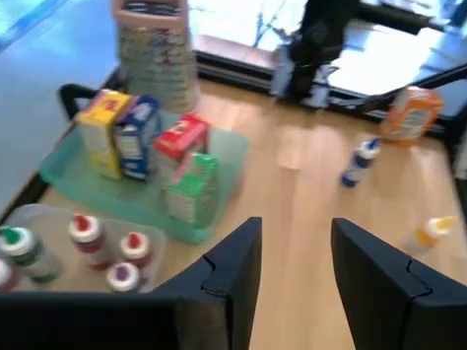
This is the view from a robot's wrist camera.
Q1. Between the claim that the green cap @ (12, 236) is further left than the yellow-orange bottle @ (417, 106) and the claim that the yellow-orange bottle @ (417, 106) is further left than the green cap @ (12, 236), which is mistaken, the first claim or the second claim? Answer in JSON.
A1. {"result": "the second claim"}

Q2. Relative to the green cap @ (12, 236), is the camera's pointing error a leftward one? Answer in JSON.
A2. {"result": "no"}

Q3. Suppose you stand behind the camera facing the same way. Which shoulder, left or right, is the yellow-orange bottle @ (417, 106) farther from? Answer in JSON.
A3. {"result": "left"}

